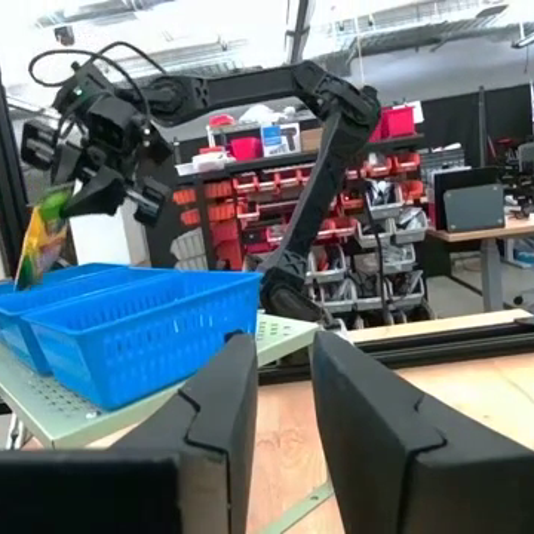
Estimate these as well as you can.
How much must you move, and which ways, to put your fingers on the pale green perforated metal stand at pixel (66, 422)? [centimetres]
11.6cm to the left / 13.6cm down / 14.7cm forward
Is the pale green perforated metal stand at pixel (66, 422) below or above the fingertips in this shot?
below
